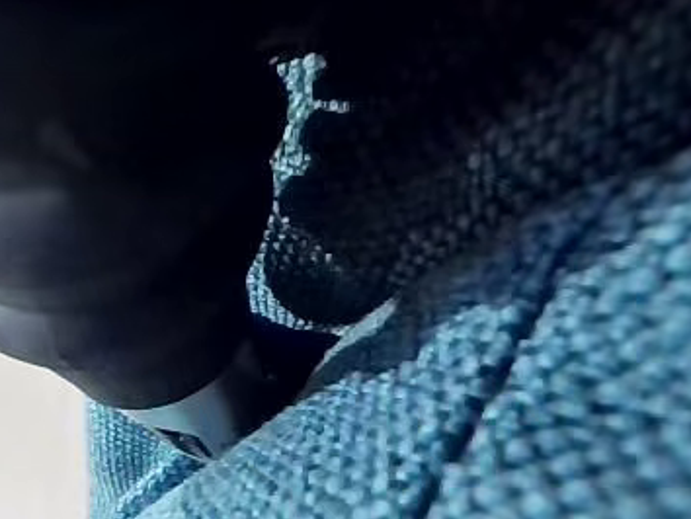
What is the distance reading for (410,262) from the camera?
2.79 inches

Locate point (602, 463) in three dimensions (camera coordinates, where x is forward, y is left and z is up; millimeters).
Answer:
(44, -20, -16)

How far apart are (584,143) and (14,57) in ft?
0.160

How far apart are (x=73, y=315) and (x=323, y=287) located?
0.033 meters

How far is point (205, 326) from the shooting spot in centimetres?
6.8

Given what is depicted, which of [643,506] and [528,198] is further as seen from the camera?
[528,198]

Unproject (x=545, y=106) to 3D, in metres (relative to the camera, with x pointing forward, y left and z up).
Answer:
(0.061, -0.019, 0.014)

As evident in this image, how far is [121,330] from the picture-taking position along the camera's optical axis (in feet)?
0.209

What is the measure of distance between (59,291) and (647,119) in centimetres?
6.0

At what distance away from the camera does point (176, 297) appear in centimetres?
6.4

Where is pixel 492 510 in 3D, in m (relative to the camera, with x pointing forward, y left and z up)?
(0.044, -0.012, -0.019)

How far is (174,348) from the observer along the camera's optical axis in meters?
0.067

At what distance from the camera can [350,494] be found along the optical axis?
0.049 metres

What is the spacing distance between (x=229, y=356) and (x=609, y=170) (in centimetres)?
4.9

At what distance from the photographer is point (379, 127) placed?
0.230 ft

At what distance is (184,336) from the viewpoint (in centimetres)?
6.7

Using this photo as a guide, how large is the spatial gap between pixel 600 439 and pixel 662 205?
0.019 metres

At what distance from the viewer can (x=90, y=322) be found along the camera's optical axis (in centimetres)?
6.4
